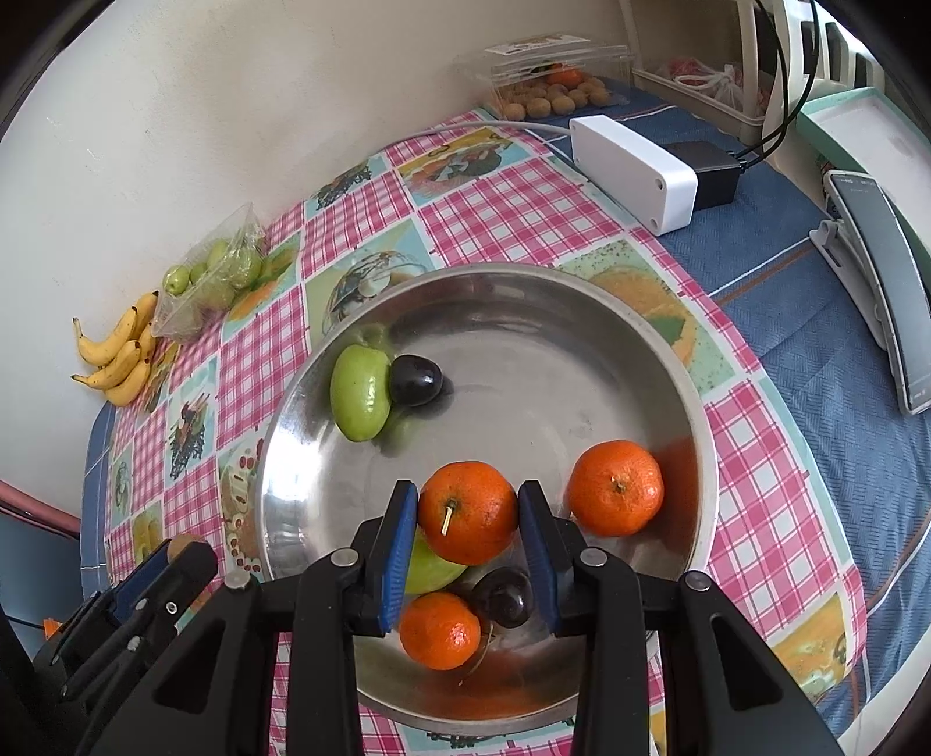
To line the tangerine located at (615,481) up horizontally with the dark plum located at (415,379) in the image, which way should it slide, right or left?
Answer: left
If the picture were gradually cropped from its right side, which of the dark plum or the black adapter would survive longer?
Answer: the dark plum
A shout from the camera bounces off each object. Which of the tangerine located at (615,481) or the dark plum sends its echo back quicker?
Answer: the tangerine
Of the two sideways gaps around the black adapter, is the gap to the left border the larger one?
Answer: yes
Which side border of the image, left or right, has more space between it and the tangerine located at (615,481)?
Answer: left
